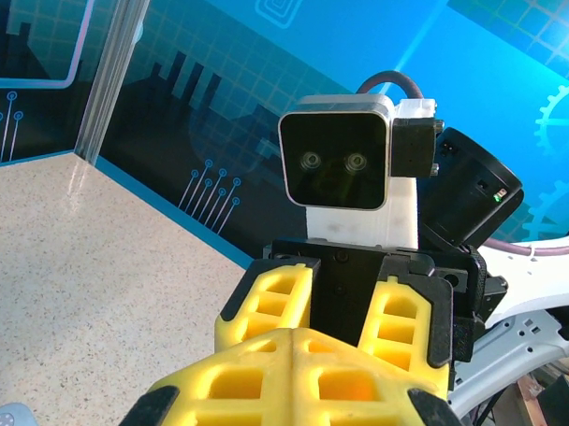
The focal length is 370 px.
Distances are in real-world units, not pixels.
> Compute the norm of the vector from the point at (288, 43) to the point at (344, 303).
Estimated: 624 mm.
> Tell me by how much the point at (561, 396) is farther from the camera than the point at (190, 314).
I'd say 143 mm.
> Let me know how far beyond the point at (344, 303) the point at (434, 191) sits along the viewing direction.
The point at (434, 191) is farther by 49 mm.
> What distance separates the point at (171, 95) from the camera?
About 771 mm from the camera.
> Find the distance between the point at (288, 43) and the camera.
The point at (288, 43) sits about 674 mm away.
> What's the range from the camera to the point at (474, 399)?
Roughly 411 mm from the viewpoint.
